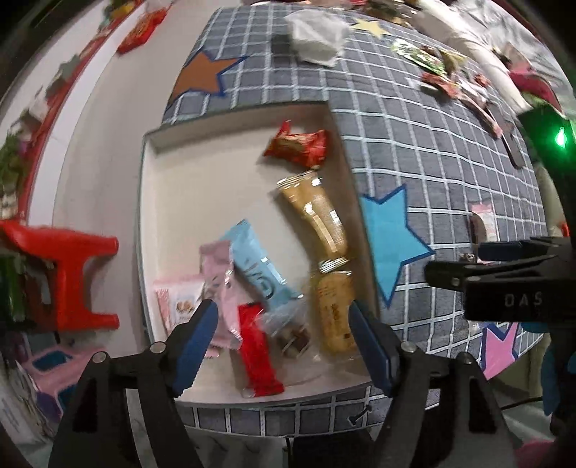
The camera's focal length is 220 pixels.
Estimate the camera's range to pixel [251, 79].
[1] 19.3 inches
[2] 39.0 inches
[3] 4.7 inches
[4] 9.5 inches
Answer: 4
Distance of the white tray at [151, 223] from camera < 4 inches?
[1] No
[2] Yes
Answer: 1
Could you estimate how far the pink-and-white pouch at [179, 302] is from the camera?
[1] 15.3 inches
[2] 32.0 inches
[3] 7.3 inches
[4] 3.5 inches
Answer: 3
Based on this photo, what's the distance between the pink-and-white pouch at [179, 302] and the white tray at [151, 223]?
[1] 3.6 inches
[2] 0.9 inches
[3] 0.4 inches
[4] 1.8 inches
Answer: 1
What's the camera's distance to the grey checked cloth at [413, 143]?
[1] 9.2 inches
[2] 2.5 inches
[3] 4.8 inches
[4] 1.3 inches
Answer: 1
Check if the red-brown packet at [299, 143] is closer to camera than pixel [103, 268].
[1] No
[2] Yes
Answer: 2
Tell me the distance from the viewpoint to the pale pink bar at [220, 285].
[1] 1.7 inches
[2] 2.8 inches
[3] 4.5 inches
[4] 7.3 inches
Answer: 4
